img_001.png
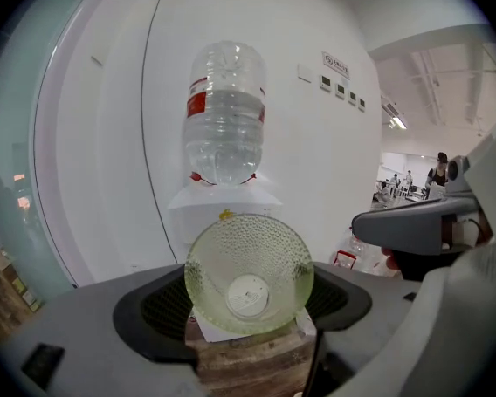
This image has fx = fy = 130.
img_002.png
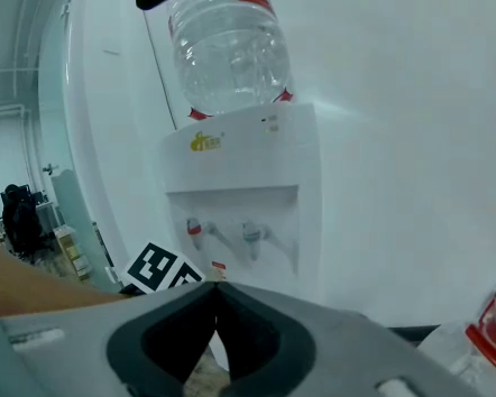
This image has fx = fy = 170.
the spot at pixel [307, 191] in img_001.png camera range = 74.7 cm
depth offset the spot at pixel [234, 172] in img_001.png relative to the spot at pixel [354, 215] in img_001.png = -59.1 cm
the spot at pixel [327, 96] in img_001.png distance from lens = 61.5 cm
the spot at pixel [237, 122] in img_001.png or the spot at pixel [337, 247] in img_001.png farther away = the spot at pixel [337, 247] in img_001.png
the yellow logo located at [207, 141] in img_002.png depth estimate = 23.8 cm
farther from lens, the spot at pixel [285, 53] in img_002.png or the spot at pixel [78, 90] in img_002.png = the spot at pixel [78, 90] in img_002.png
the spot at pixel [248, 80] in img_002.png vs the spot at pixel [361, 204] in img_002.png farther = the spot at pixel [361, 204] in img_002.png
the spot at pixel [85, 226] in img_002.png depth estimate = 57.6 cm
